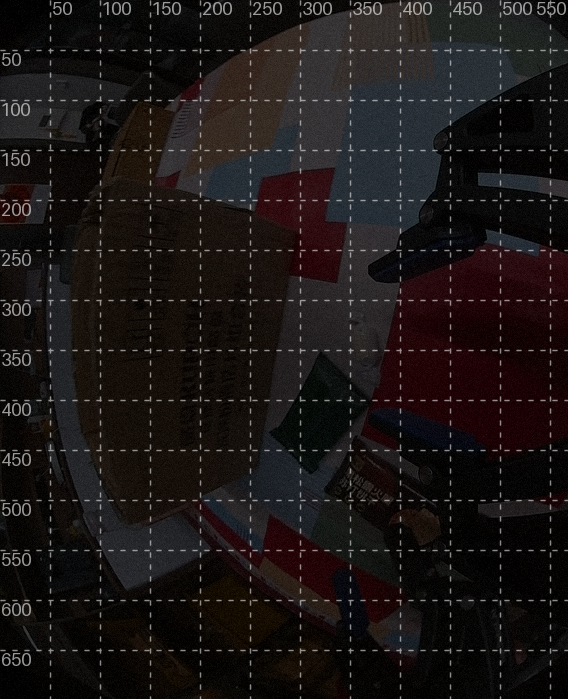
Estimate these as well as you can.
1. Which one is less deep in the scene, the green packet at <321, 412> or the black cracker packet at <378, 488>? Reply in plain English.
Between the green packet at <321, 412> and the black cracker packet at <378, 488>, the lens is nearest to the black cracker packet.
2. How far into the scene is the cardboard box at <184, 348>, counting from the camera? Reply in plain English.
Looking through the camera, the cardboard box at <184, 348> is about 0.152 m away.
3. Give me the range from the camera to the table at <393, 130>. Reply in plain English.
The table at <393, 130> has a depth from the camera of 0.150 m.
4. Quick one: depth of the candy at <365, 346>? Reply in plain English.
In this image, the depth of the candy at <365, 346> is roughly 0.183 m.
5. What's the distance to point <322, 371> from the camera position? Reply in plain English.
The range from the camera to point <322, 371> is 0.201 m.
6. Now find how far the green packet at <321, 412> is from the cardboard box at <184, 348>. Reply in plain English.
As the crow flies, the cardboard box at <184, 348> to the green packet at <321, 412> is 0.111 m.
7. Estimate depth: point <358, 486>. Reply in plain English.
The z-distance from the camera to point <358, 486> is 0.179 m.
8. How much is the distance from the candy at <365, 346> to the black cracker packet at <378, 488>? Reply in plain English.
As the crow flies, the candy at <365, 346> to the black cracker packet at <378, 488> is 0.104 m.
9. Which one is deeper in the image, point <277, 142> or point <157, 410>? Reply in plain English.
Seen from the camera, of point <157, 410> and point <277, 142> the further one is point <277, 142>.
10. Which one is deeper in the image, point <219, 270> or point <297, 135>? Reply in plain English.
Given point <297, 135> and point <219, 270>, the farther one from the lens is point <297, 135>.
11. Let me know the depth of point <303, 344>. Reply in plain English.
The camera's distance to point <303, 344> comes out to 0.217 m.
